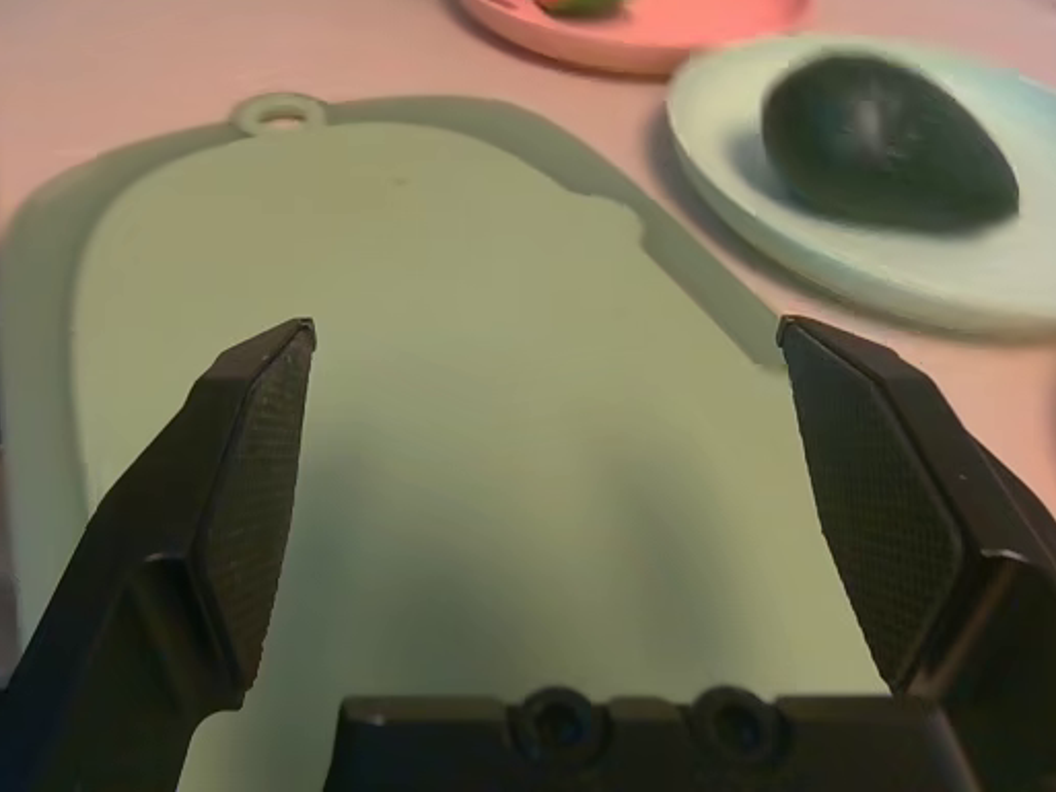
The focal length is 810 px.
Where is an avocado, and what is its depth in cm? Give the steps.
Pixel: (869, 142)
Edges: (880, 226), (904, 67)
Apparent span = sqrt((904 - 880)^2 + (226 - 67)^2) = 161 px
Physical span ≈ 5.6 cm
Distance = focal length * physical span / apparent span = 810 * 5.6 / 161 = 28.2 cm
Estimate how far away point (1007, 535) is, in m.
0.078
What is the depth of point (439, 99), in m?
0.357
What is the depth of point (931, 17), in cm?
45.1
